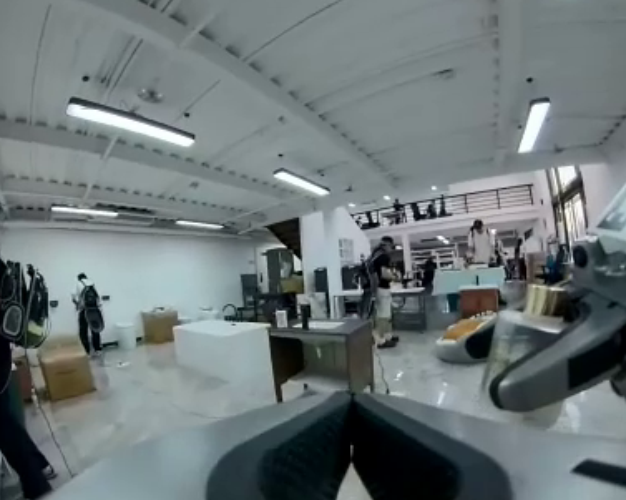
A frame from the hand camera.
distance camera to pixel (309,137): 3.13 m
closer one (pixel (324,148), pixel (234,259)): pixel (324,148)
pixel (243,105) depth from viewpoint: 2.42 m
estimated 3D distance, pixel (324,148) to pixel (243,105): 1.38 m
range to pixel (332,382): 2.11 m
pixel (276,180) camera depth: 4.60 m
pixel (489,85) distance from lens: 1.96 m
